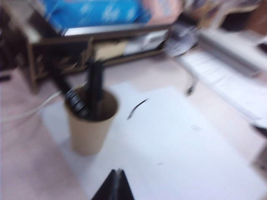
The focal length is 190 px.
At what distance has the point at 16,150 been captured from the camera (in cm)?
28.1

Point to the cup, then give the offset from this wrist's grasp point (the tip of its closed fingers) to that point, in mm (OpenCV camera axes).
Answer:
(89,129), offset (-52, 0, 153)

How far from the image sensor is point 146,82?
48.6 centimetres

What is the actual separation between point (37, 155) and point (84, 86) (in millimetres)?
126

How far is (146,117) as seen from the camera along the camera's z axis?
1.297ft

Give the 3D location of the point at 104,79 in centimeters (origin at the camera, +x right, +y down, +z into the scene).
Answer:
(-7.8, -5.0, 45.3)

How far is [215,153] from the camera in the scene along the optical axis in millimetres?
370

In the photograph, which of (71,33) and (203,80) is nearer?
(71,33)

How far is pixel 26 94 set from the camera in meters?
0.36

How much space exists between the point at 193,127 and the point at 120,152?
0.570ft

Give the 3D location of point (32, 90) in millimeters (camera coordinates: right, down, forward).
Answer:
(-196, -19, 359)

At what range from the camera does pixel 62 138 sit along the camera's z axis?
0.31m

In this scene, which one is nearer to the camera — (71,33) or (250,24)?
(71,33)

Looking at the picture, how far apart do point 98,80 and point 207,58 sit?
527 millimetres

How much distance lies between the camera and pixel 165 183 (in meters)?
0.30

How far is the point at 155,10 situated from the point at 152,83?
170mm

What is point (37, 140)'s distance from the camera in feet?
0.99

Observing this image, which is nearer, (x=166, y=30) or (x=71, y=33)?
(x=71, y=33)
